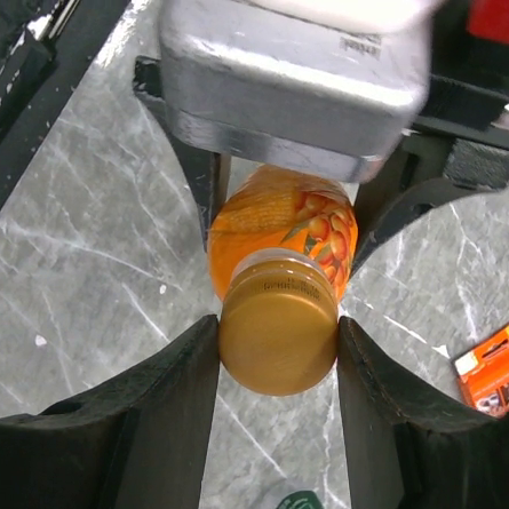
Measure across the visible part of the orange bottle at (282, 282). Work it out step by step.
Real size ≈ 5.4 cm
Edges: (209, 269), (343, 293)
Size in the image = √((343 − 209)² + (293 − 269)²) = 136 px
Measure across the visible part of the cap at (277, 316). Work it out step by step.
Real size ≈ 4.4 cm
Edges: (277, 261), (277, 395)
Size in the image = 395 − 261 = 134 px
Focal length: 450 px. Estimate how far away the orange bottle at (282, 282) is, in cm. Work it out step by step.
Depth = focal length × real size / size in the image = 450 × 5.4 / 136 = 17.9 cm
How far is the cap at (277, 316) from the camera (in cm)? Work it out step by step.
Depth = focal length × real size / size in the image = 450 × 4.4 / 134 = 14.8 cm
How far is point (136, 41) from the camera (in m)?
0.332
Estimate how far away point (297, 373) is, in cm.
14.5
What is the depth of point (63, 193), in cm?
34.5
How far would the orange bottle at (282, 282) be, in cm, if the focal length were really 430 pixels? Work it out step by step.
Depth = focal length × real size / size in the image = 430 × 5.4 / 136 = 17.1 cm
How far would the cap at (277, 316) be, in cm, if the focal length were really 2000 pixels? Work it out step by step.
Depth = focal length × real size / size in the image = 2000 × 4.4 / 134 = 65.7 cm
